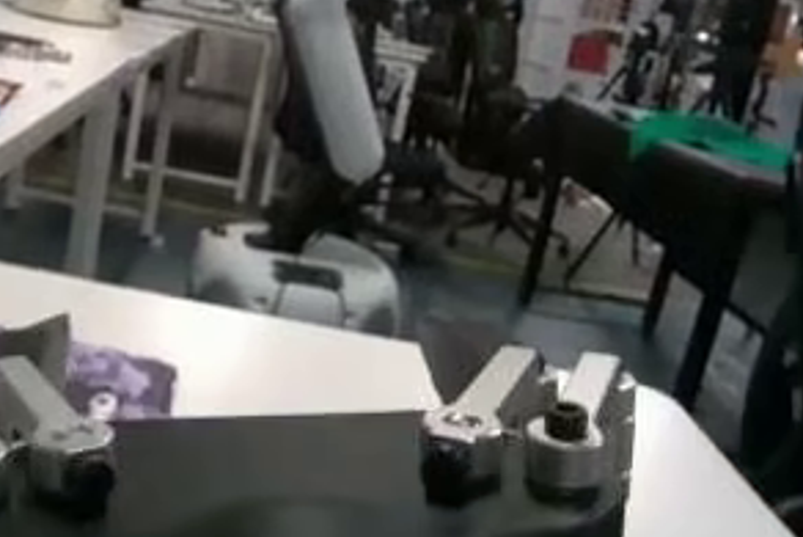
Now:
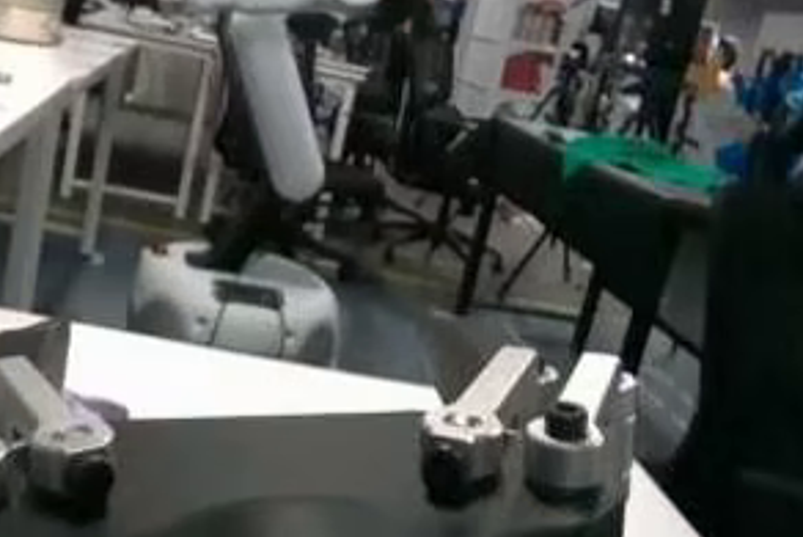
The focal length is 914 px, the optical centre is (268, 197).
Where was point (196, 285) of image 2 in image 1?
[255, 265]
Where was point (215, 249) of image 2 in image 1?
[274, 230]
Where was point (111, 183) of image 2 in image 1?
[171, 166]
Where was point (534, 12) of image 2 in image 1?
out of view
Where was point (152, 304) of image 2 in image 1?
[212, 284]
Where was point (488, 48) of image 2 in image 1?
[554, 27]
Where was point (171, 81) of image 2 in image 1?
[232, 65]
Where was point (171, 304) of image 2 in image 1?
[231, 284]
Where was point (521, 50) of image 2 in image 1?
[588, 30]
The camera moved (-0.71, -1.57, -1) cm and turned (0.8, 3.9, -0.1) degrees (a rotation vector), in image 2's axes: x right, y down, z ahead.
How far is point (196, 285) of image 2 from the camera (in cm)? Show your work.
Same point in image 1: (255, 265)
Lens distortion: small
Corrected for the turn = (255, 265) rotated by (-0.8, -3.9, 0.1) degrees = (192, 278)
Parallax in y = 278 − 285 = -7 px, too small to triangulate
Depth ≈ 233.5 cm
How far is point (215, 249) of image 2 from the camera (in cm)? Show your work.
Same point in image 1: (274, 230)
Lens distortion: small
Corrected for the turn = (274, 230) rotated by (-0.8, -3.9, 0.1) degrees = (212, 243)
Parallax in y = 243 − 249 = -6 px, too small to triangulate
Depth ≈ 253.2 cm
